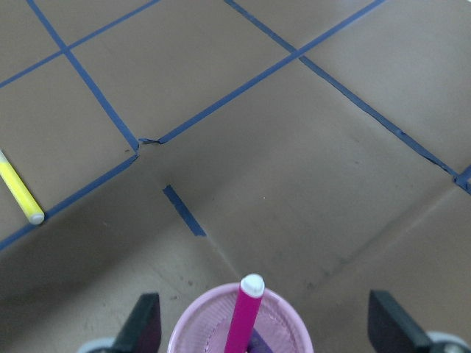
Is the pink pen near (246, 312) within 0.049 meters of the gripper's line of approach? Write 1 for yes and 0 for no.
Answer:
1
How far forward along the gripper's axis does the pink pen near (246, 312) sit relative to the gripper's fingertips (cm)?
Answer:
~4.9 centimeters.
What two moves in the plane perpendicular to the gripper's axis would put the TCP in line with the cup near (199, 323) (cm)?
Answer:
Left 3.8 centimeters, down 4.8 centimeters.
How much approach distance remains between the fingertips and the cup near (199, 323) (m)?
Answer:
~0.069 meters.
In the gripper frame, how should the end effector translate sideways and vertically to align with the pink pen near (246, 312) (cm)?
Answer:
Left 0.6 centimeters, down 3.0 centimeters.
